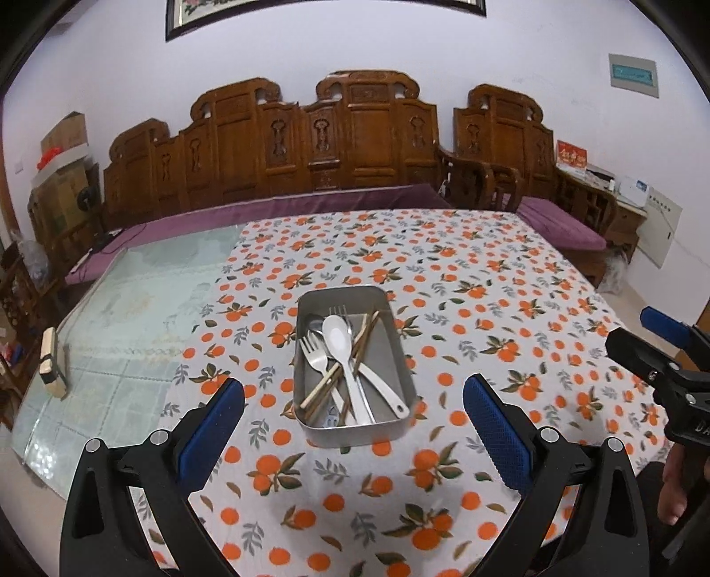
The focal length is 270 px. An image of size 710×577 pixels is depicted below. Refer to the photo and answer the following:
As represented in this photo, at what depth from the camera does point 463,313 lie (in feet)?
1.36

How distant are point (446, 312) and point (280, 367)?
265 millimetres

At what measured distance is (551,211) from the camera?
1.07 meters

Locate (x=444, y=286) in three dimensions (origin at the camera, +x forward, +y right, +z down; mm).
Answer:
(470, 161, -28)

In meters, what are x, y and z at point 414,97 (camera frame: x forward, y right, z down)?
(1.085, 0.305, -1.046)

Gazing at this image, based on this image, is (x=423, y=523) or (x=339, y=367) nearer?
(x=423, y=523)

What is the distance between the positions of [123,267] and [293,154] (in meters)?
0.96

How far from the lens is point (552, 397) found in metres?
0.28

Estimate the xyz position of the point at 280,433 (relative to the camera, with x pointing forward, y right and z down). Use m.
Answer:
(0.274, -0.084, 0.149)

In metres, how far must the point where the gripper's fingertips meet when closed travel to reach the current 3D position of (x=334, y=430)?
0.13

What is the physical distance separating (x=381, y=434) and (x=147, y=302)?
1.799 feet

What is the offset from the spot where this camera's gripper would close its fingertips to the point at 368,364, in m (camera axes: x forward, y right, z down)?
(0.215, 0.018, 0.045)

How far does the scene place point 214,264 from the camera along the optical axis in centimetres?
56.9

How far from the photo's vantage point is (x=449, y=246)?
0.58 metres

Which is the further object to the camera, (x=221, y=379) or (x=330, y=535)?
(x=221, y=379)

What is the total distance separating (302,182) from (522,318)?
1.20m

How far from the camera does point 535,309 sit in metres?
0.41

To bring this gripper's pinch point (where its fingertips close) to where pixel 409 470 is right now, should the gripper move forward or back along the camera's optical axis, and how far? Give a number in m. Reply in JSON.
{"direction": "forward", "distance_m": 0.107}

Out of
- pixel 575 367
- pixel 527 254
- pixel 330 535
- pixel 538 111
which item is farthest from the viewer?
pixel 538 111

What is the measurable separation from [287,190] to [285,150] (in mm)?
214

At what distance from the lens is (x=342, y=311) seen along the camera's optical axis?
412 millimetres

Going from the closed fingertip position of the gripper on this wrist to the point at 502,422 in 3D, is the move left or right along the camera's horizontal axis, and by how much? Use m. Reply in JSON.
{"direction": "right", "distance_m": 0.051}

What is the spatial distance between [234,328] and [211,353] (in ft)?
0.19

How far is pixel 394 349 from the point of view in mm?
347

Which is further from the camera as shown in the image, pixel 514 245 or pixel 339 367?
pixel 514 245

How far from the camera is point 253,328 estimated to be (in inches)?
15.93

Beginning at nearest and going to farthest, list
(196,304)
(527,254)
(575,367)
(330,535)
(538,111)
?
(330,535)
(575,367)
(196,304)
(527,254)
(538,111)
